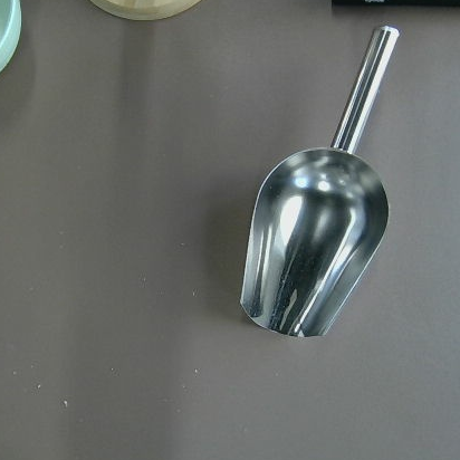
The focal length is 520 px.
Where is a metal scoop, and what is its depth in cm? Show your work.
Pixel: (314, 252)
Edges: (288, 157), (387, 207)
Apparent size = sqrt((387 - 288)**2 + (207 - 157)**2) = 111 px
Real size ~ 8.3 cm
Distance = focal length * real size / apparent size = 520 * 8.3 / 111 = 38.9 cm
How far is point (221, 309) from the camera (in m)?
0.430
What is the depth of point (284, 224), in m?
0.405
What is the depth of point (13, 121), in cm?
46.0
